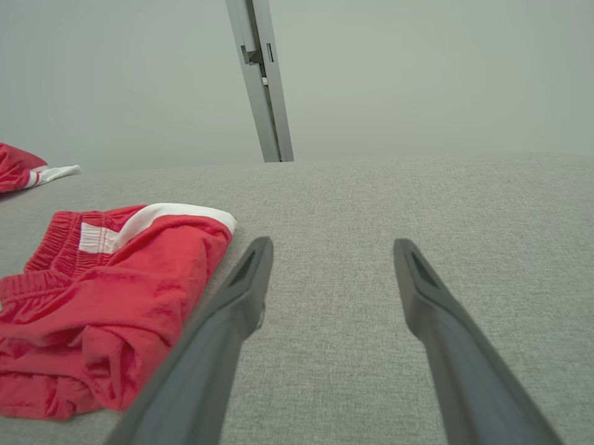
Measured from the camera, the farther of pixel <541, 42> and pixel <340, 258> is pixel <541, 42>.
The distance between the camera and pixel <13, 161> comes out to 504 mm.
The distance from the camera to pixel <104, 72> exceeds that to pixel <585, 199> by 439 mm.
Between pixel <227, 309> and pixel <96, 389>, the one that lies farther from the camera is pixel <96, 389>.
Pixel <104, 72> and pixel <340, 258> are 765 mm apart.
distance from pixel <96, 389> to pixel <541, 42> is roughly 825 mm
The direct distance between pixel <13, 161> and pixel <585, 199> works out to 780 mm.
